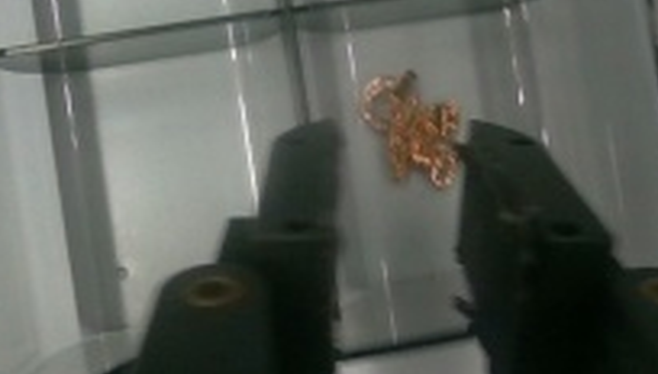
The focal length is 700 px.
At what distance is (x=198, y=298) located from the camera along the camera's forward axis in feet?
0.212

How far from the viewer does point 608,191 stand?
16.2 centimetres

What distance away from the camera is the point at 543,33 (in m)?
0.158

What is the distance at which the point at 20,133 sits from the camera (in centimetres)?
15.1

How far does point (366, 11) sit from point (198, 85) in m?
0.041

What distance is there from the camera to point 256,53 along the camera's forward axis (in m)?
0.155

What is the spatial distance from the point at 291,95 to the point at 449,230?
47mm

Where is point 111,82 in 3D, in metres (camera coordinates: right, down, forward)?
(-0.048, -0.023, 0.153)

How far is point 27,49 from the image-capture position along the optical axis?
0.485 ft

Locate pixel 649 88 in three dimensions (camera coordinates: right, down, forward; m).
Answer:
(0.075, -0.023, 0.161)

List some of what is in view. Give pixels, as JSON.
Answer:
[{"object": "chain", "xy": [414, 133]}]

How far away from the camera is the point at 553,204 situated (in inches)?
3.13

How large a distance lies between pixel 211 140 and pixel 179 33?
0.025m

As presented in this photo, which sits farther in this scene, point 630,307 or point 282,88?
point 282,88

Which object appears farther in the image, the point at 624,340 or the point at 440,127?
the point at 440,127

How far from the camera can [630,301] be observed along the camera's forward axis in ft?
0.234

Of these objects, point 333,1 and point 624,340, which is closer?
point 624,340
